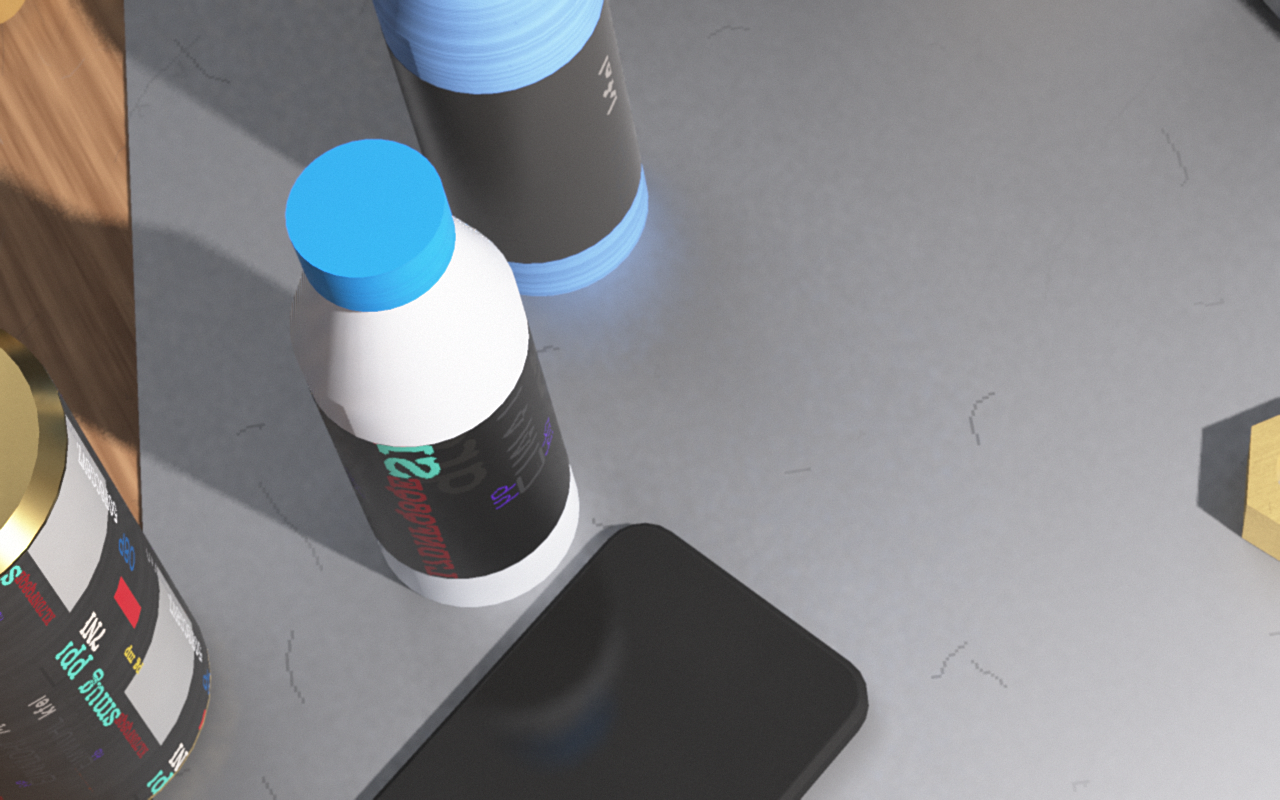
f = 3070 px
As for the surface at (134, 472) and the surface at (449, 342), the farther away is the surface at (134, 472).
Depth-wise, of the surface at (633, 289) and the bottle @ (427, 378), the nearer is the bottle @ (427, 378).
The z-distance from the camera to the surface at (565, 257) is 27.4 inches.
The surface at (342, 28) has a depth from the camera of 29.6 inches.
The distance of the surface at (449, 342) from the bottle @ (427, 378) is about 0.3 inches.
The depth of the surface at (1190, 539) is 26.1 inches.
